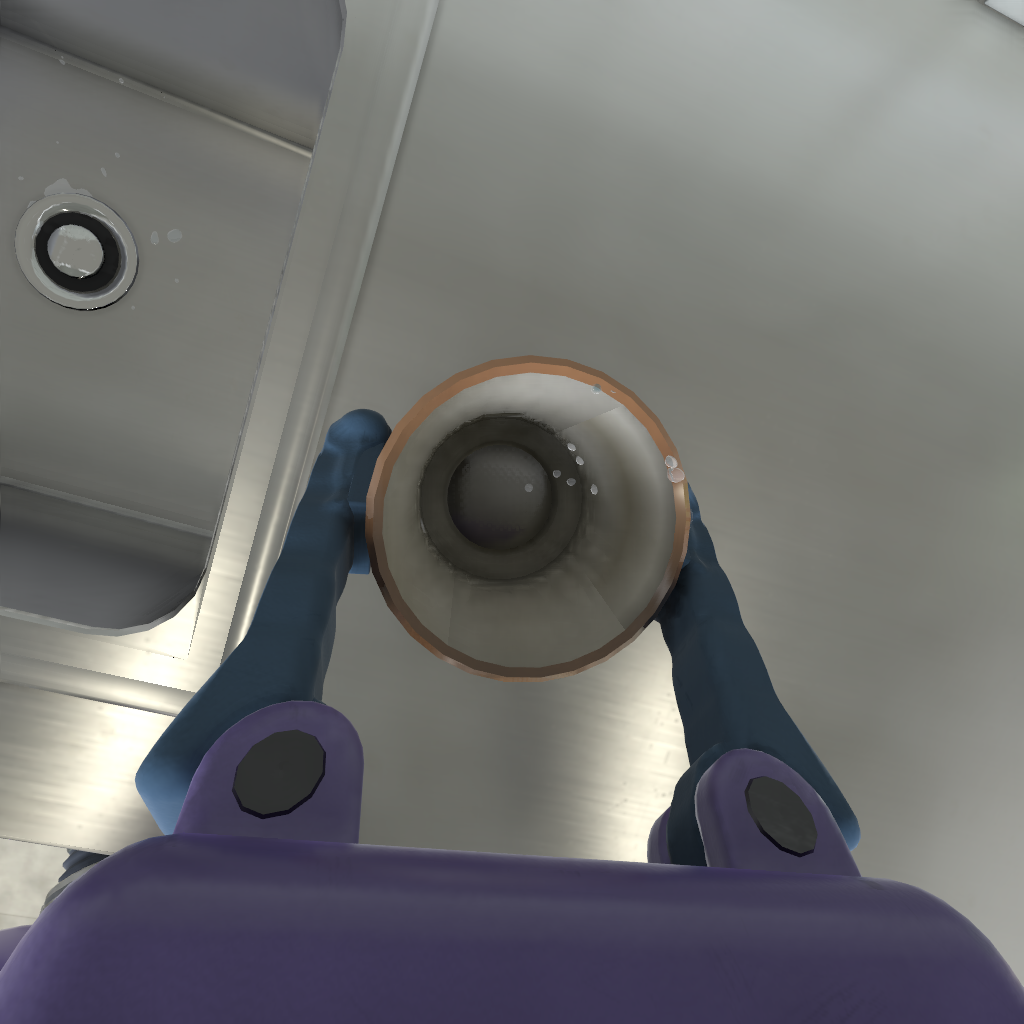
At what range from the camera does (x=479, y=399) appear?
0.363 ft

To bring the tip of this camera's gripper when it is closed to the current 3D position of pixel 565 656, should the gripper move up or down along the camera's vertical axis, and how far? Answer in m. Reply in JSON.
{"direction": "down", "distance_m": 0.042}

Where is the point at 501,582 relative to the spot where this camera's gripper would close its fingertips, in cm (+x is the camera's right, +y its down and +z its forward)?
(-0.5, 3.4, 2.4)

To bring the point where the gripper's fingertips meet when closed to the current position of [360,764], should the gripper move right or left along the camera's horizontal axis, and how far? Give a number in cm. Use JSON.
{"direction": "left", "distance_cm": 1.9}

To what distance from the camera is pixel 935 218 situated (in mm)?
269

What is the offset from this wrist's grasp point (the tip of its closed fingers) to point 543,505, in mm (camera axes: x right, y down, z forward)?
(12, 6, 39)

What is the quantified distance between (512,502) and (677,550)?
0.269ft

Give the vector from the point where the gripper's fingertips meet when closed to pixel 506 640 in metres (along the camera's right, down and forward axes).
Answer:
(-0.002, 0.041, -0.023)

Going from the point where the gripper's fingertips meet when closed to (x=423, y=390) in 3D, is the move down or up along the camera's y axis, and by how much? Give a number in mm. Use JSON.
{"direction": "up", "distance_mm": 59}

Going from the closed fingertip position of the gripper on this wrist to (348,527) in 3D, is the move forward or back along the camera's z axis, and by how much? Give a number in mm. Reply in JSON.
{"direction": "back", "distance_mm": 43}

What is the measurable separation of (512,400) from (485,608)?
61mm

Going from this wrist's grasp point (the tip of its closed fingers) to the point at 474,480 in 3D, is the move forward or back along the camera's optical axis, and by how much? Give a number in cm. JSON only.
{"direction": "forward", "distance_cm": 3.4}

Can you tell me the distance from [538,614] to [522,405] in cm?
6.2

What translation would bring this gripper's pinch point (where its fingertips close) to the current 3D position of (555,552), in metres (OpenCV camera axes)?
(0.016, 0.024, 0.031)

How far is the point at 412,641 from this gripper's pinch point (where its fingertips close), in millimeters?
160

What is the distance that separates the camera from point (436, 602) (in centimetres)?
11.4

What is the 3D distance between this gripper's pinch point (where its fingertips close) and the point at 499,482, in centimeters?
3.6

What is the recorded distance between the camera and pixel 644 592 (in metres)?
0.105

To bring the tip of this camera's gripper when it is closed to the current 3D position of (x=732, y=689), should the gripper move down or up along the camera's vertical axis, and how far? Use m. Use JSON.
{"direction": "down", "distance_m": 0.040}

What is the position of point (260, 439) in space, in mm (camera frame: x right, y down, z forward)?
(-134, -39, 234)
